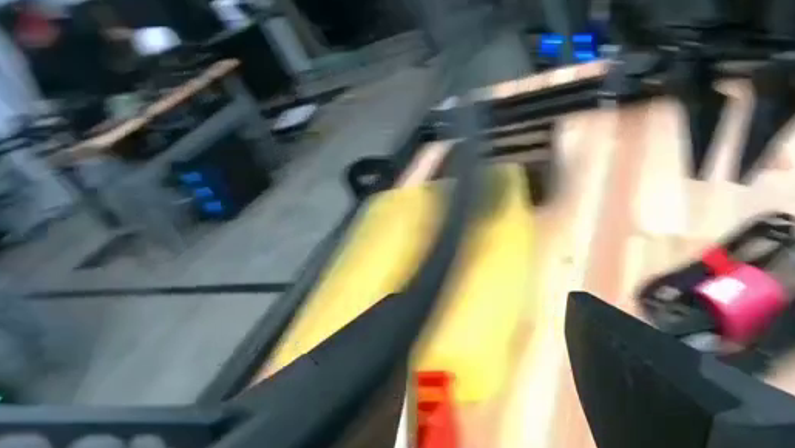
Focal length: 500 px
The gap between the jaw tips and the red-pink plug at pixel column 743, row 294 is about 0.294 m.
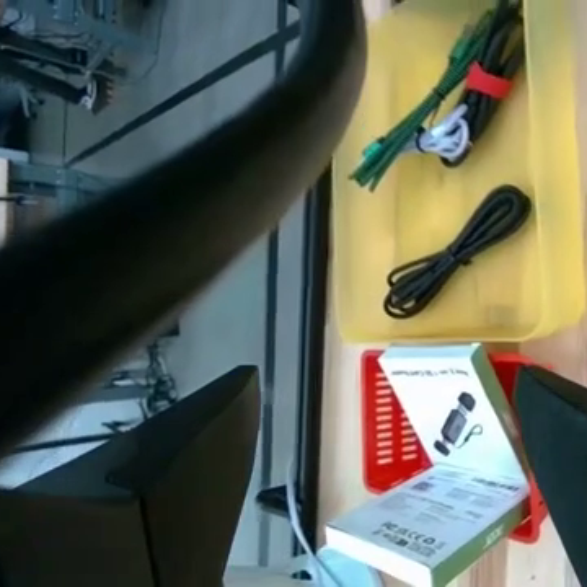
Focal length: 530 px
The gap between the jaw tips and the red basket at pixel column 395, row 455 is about 0.336 m.
